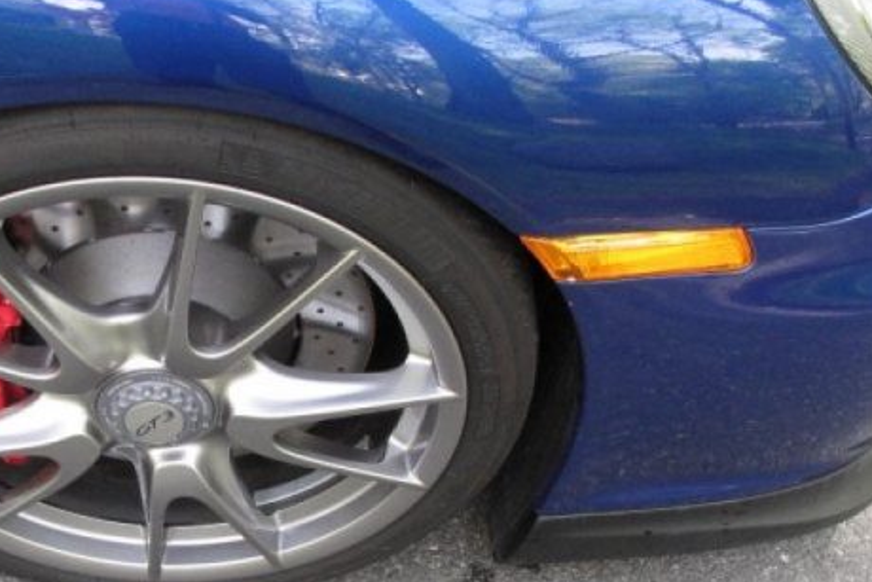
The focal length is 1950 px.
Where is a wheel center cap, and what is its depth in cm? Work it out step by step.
Location: (154, 408)
Opposite edges: (95, 402), (215, 414)
Span in the image = sqrt((215 - 95)^2 + (414 - 402)^2) = 121 px
True span ≈ 10.4 cm
Distance from the camera = focal length * true span / span in the image = 1950 * 10.4 / 121 = 167.6 cm
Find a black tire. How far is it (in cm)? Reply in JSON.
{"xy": [150, 146], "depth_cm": 149.5}
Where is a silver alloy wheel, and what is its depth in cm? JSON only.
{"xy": [165, 378], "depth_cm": 167.1}
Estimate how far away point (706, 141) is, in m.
1.475
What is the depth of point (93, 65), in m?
1.444
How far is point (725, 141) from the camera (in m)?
1.476
